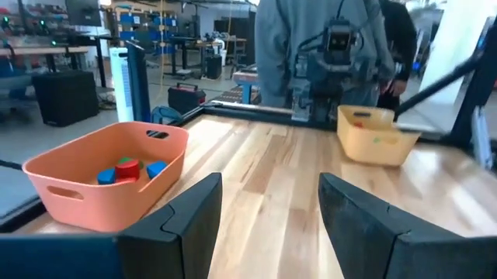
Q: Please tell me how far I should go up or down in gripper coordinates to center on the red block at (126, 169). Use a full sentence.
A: The up/down move of the end effector in its own frame that lines it up with the red block at (126, 169) is 4.8 in down.
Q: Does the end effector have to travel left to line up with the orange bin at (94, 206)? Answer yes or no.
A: yes
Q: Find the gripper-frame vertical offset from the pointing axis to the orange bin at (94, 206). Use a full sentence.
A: The gripper's vertical error to the orange bin at (94, 206), expressed in its own frame, is 4.4 in down.
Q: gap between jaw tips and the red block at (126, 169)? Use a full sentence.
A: Measured from the fingertips, the red block at (126, 169) is 14.0 in away.
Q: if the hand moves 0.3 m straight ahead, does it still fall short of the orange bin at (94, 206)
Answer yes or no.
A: no
